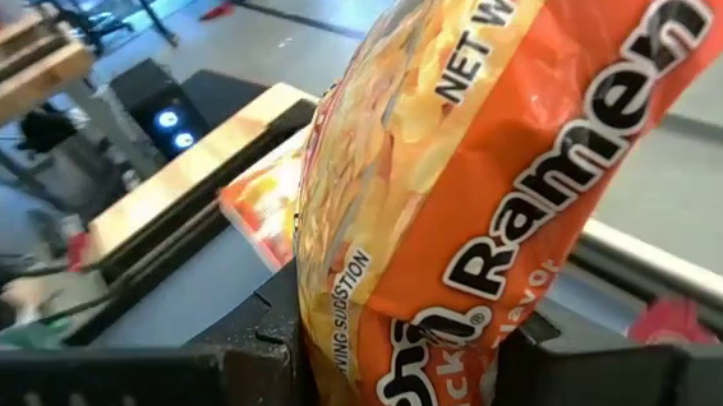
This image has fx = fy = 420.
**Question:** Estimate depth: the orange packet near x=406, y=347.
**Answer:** 0.064m

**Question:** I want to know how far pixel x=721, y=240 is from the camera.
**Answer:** 1.108m

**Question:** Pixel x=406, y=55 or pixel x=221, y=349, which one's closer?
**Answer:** pixel x=221, y=349

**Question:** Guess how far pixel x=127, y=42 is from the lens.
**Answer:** 3.622m

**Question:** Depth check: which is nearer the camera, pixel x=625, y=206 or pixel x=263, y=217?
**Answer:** pixel x=263, y=217

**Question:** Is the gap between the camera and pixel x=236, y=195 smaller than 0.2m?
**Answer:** no

